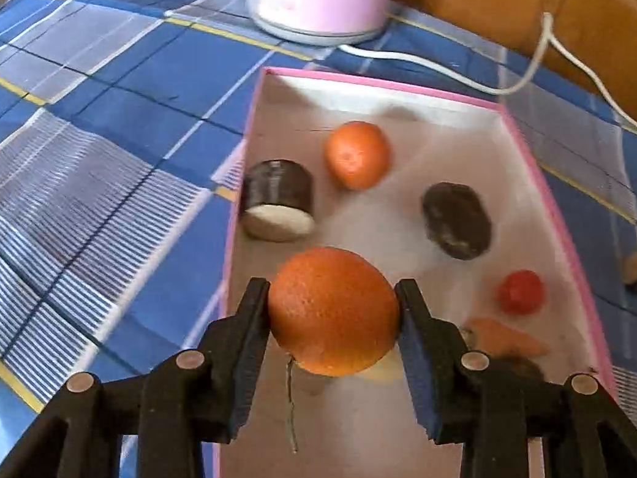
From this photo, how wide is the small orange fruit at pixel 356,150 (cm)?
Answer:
A gripper closing on the small orange fruit at pixel 356,150 needs an opening of about 3.6 centimetres.
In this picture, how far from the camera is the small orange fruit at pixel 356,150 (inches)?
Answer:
From the viewpoint of this photo, the small orange fruit at pixel 356,150 is 7.8 inches away.
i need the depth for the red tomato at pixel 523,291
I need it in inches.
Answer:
Relative to the camera, the red tomato at pixel 523,291 sits at a depth of 6.8 inches.
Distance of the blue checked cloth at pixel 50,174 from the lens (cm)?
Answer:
The distance between the lens and the blue checked cloth at pixel 50,174 is 18.9 centimetres.
